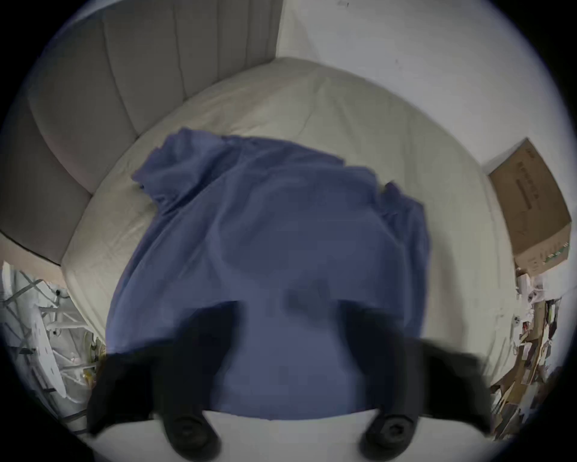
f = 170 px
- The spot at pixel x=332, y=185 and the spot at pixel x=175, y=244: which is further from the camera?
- That's the spot at pixel x=332, y=185.
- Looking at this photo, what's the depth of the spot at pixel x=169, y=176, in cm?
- Estimated at 16.4 cm.
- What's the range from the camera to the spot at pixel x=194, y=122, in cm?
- Around 25.0 cm.
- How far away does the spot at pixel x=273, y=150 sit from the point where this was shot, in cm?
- Its depth is about 22.2 cm.
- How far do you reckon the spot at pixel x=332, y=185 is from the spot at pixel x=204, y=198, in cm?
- Straight line: 16.0 cm.
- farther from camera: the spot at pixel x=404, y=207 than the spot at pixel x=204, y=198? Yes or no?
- yes
